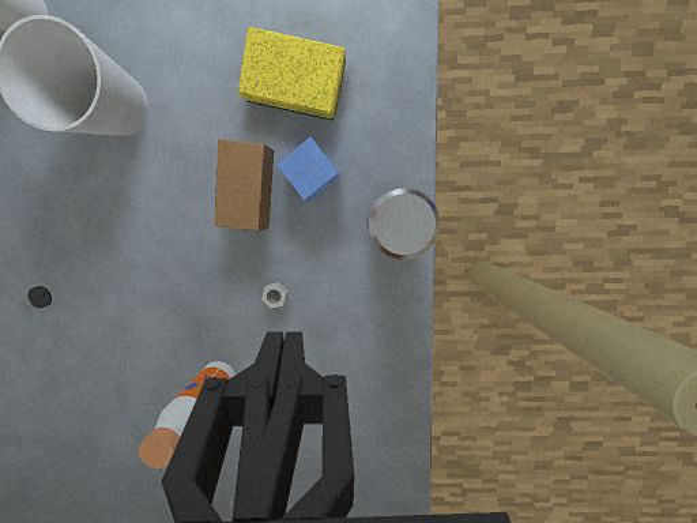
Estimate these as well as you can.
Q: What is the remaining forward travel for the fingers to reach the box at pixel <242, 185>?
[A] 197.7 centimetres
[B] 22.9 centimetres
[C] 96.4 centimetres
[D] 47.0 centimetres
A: [B] 22.9 centimetres
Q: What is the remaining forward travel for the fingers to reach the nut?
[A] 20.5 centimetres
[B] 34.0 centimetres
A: [A] 20.5 centimetres
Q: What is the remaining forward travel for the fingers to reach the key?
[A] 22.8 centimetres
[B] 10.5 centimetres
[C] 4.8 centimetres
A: [A] 22.8 centimetres
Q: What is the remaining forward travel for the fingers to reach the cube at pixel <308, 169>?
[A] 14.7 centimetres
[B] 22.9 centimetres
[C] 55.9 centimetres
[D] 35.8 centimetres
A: [B] 22.9 centimetres
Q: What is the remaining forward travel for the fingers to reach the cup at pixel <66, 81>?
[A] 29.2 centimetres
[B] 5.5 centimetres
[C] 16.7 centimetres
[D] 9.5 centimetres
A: [A] 29.2 centimetres
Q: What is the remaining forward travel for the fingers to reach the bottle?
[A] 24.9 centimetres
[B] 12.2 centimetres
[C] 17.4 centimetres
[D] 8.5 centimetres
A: [D] 8.5 centimetres
